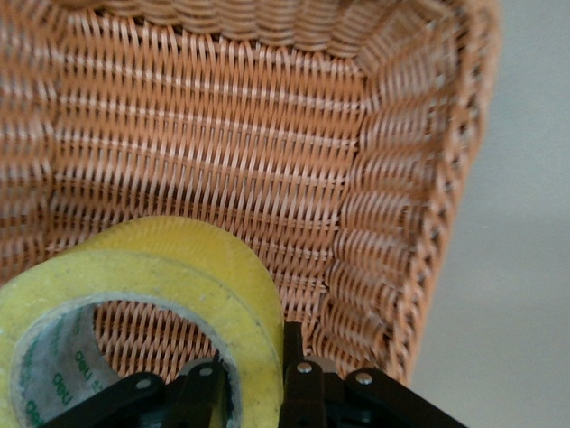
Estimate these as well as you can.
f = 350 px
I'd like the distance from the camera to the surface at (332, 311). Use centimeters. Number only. 20.9
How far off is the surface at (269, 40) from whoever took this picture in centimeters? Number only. 18.9
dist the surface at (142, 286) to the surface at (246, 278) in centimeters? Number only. 3.7
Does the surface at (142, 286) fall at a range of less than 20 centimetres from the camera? yes
